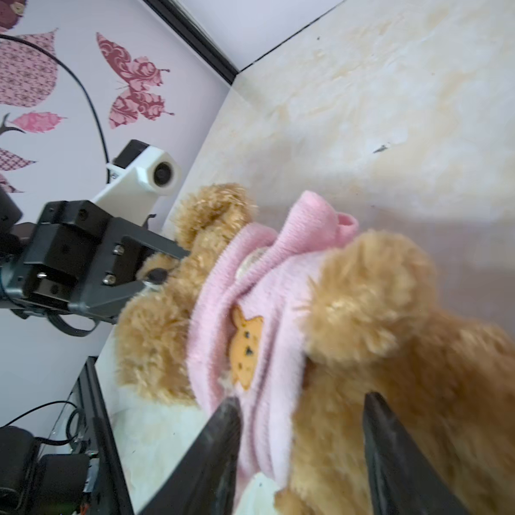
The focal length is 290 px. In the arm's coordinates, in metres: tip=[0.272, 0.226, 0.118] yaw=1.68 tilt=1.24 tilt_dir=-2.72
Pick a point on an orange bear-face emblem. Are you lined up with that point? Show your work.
Orange bear-face emblem: at (246, 348)
Where the gripper would land if lowered vertically: (328, 416)
Gap right in the image ≈ -0.035 m
Gap up in the image ≈ 0.027 m
Image right, in the arm's axes = (cos(yaw), sin(yaw)) = (cos(1.68), sin(1.68)) = (-0.109, 0.994)
Image up, in the arm's axes = (-sin(yaw), cos(yaw)) = (-0.994, -0.109)
Move = gap right × image right + gap up × image up = -0.035 × (-0.109, 0.994) + 0.027 × (-0.994, -0.109) = (-0.023, -0.038) m
Goal = tip + move = (0.272, 0.226) + (-0.023, -0.038) = (0.249, 0.188) m
Distance to move = √((-0.023)² + (-0.038)²) = 0.044 m
Lined up (within 0.02 m)? 0.044 ≥ 0.02, so no
